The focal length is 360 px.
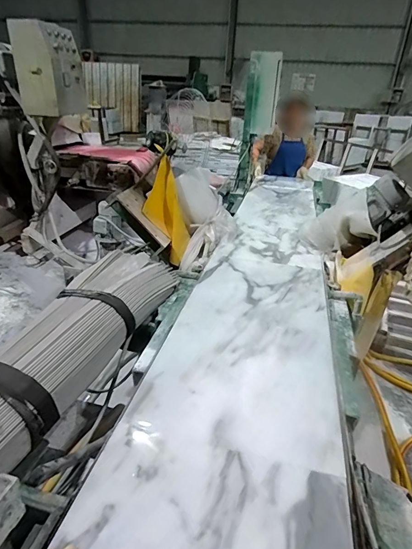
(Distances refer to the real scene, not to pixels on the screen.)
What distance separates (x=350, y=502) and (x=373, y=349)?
63.42 inches

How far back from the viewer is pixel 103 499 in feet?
2.005

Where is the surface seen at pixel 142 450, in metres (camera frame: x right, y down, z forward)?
(-0.122, 0.340, 0.695)

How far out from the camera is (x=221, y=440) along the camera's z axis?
726 mm

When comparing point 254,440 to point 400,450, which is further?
point 400,450

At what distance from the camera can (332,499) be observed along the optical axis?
24.84 inches

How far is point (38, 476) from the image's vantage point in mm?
669

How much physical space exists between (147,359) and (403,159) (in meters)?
1.132

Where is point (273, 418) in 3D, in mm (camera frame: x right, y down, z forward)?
(145, 311, 779)

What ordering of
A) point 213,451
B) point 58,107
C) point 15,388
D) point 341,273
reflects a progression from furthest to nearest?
point 58,107 > point 341,273 > point 15,388 > point 213,451

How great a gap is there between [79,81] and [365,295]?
2.282 m

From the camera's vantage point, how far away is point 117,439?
0.715 m

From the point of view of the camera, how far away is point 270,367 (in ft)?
3.045

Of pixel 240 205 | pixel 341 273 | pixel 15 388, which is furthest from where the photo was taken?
pixel 240 205

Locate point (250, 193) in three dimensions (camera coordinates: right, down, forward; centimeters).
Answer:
(29.8, -53.6, 239.0)

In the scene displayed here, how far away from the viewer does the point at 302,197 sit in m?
2.398

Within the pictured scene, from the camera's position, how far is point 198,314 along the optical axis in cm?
112.0

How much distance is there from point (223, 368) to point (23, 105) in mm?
2423

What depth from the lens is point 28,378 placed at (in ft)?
3.051

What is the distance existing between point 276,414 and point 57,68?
2483 mm

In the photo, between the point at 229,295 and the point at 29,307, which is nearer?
the point at 229,295

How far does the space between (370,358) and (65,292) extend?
66.40 inches

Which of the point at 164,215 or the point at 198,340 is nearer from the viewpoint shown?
the point at 198,340
